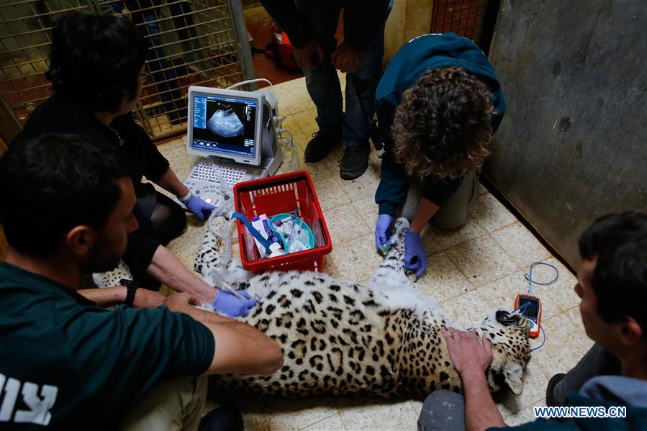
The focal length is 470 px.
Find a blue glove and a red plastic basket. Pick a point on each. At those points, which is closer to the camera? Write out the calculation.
Blue glove: pixel (233, 304), depth ≈ 138.2 cm
Red plastic basket: pixel (275, 204), depth ≈ 172.9 cm
Comparison: 138.2 < 172.9
Answer: blue glove
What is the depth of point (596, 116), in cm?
136.3
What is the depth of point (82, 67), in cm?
122.5
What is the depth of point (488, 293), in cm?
157.6
